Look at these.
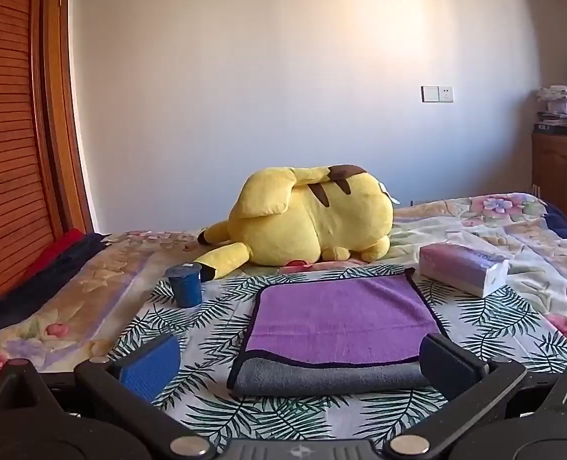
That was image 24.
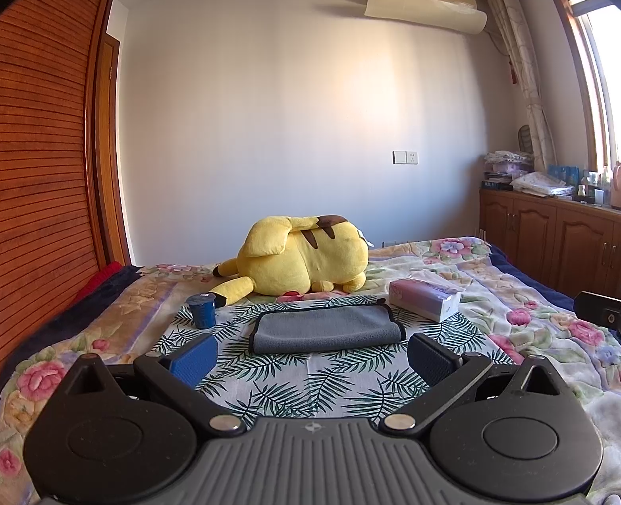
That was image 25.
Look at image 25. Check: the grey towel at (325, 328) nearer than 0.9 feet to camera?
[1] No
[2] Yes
[1]
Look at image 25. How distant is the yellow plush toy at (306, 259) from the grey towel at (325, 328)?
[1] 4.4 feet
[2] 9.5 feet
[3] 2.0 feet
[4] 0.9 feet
[4]
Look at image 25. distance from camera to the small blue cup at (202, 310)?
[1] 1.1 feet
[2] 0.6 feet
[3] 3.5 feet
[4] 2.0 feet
[4]
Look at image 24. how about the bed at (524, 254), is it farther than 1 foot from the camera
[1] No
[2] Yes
[2]
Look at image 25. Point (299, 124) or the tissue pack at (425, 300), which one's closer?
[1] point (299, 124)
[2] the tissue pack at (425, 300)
[2]
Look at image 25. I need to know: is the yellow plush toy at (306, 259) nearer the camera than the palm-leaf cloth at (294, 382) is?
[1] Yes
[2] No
[2]
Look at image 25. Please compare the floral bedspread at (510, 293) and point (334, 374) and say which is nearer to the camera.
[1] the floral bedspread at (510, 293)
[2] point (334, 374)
[2]
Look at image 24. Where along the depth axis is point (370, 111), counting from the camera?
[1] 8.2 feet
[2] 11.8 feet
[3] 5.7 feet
[3]
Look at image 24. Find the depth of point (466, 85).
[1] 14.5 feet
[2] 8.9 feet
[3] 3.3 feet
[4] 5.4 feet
[4]
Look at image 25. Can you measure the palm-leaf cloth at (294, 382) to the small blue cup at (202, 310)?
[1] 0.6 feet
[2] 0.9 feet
[2]
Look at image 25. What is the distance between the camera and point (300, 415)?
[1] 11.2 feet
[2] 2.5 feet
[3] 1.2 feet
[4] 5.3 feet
[3]
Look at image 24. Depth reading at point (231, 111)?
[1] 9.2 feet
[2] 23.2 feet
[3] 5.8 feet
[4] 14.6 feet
[3]
